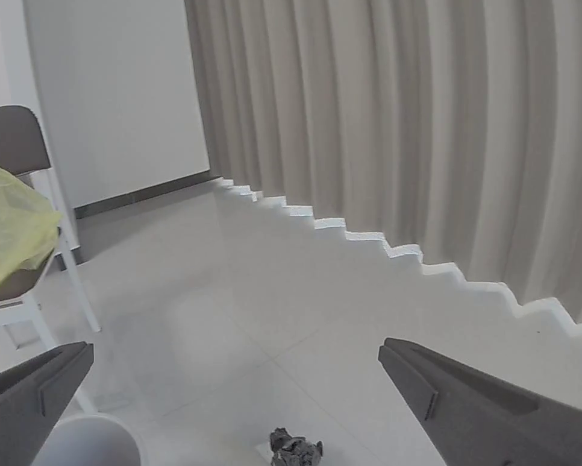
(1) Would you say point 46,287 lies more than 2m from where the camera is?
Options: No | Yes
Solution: No
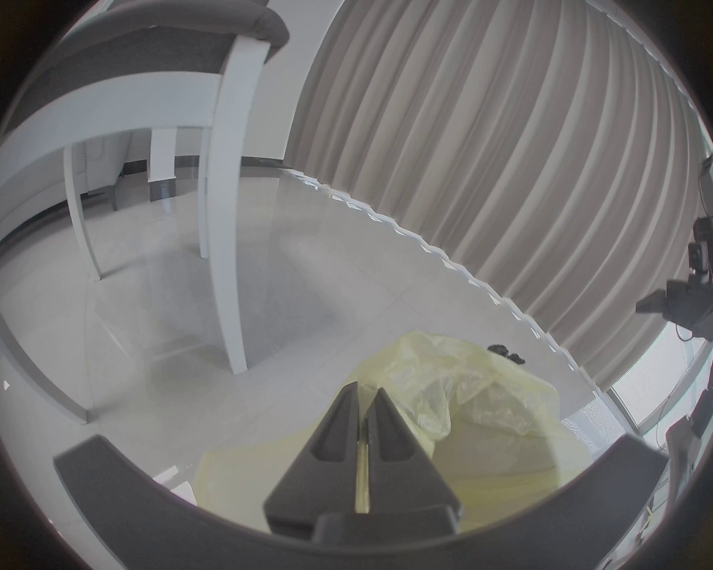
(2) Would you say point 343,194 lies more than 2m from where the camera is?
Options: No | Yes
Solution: No
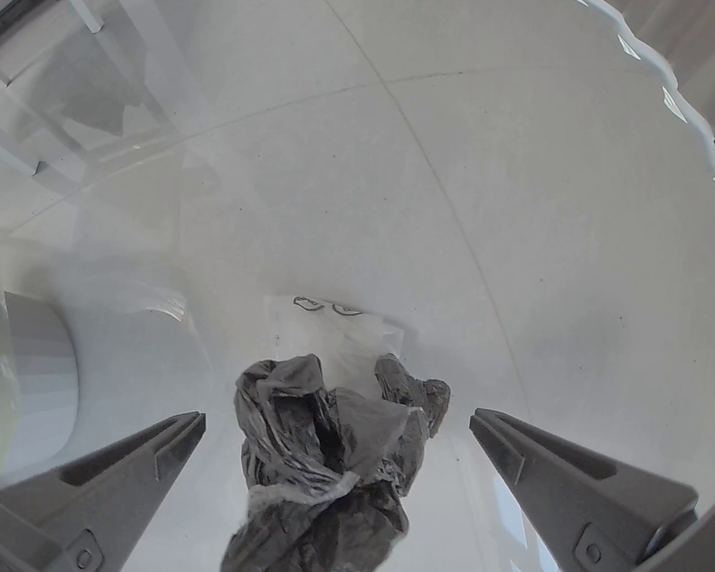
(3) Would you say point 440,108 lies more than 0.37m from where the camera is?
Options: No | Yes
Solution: No
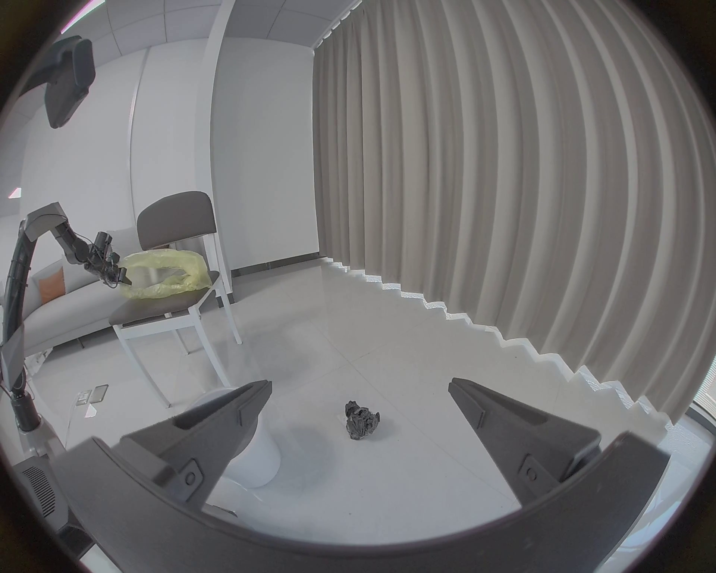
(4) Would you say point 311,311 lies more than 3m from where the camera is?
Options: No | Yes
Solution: No
